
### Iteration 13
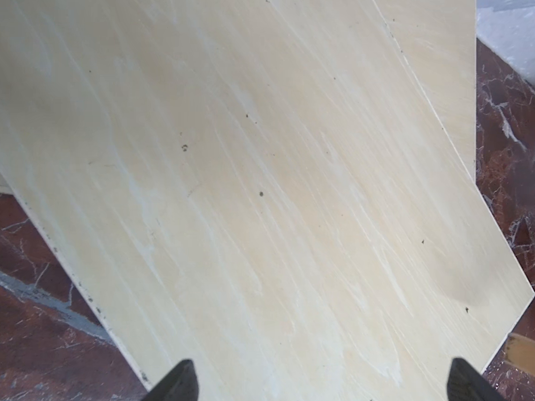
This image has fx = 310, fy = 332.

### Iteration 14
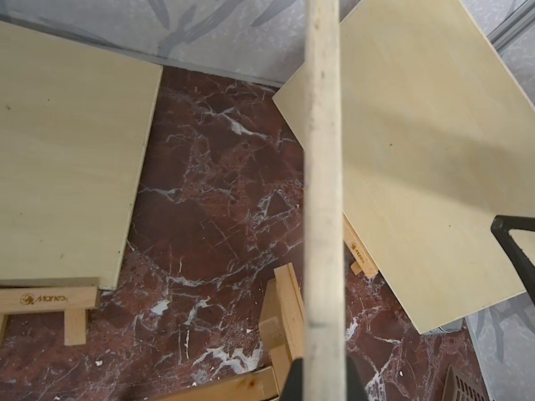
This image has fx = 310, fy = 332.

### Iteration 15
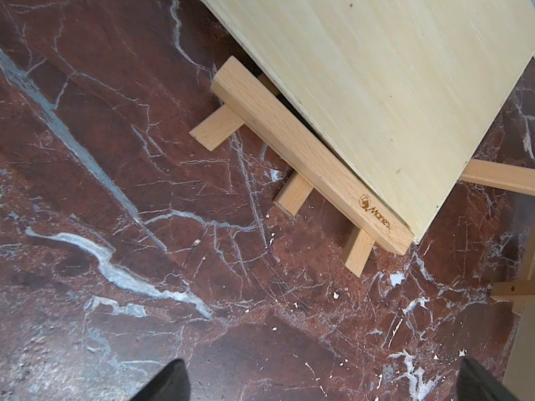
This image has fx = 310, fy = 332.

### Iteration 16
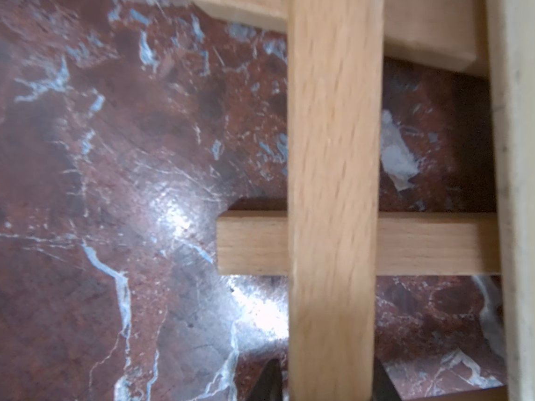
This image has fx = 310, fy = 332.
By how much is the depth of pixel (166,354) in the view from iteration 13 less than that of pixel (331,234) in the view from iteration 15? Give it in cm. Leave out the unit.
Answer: 9.6
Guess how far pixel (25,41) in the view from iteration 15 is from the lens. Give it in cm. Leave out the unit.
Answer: 21.2
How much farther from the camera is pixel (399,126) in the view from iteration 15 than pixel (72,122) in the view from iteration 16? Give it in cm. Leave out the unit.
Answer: 13.6
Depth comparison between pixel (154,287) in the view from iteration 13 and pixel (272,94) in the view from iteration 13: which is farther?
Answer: pixel (272,94) in the view from iteration 13
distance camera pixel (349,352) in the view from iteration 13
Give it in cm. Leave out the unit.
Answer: 21.7
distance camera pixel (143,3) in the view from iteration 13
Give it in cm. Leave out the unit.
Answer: 24.0
